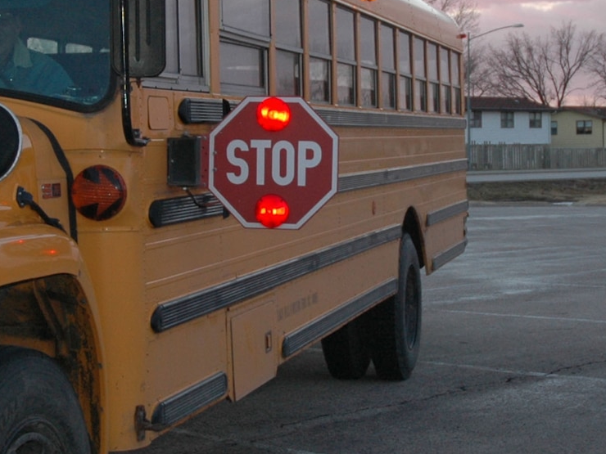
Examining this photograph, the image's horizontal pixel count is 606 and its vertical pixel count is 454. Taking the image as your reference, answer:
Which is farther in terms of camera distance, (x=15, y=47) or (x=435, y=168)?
(x=435, y=168)

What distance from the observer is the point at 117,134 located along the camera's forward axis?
378cm

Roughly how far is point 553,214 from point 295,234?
24.5 meters

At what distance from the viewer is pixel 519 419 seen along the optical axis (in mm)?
7145

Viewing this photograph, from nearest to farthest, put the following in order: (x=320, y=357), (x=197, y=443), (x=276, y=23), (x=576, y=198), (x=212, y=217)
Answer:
(x=212, y=217), (x=276, y=23), (x=197, y=443), (x=320, y=357), (x=576, y=198)

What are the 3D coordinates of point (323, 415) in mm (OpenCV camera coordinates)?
(113, 1080, 7306)

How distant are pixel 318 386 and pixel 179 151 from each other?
420cm

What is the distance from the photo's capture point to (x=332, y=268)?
21.1 feet

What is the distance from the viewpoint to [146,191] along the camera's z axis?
4.02 m

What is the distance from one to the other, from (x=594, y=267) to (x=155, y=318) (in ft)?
42.4

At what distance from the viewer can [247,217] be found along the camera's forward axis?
4801 millimetres

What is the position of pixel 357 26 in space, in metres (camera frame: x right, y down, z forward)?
(0.31, -1.14, 7.12)

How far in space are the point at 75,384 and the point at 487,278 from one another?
1149 centimetres

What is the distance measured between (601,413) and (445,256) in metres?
2.75

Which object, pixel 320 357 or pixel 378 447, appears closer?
pixel 378 447

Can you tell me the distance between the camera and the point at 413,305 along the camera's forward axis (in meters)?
8.59

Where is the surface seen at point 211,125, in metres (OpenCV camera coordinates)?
(-0.34, -0.37, 4.61)

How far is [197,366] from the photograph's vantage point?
4527 mm

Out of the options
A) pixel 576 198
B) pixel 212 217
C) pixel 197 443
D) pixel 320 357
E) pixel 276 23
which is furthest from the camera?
pixel 576 198

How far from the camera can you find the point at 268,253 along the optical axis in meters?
5.36

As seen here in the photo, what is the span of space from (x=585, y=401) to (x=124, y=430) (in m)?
4.36

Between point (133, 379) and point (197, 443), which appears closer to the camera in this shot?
point (133, 379)

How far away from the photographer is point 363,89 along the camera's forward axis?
283 inches
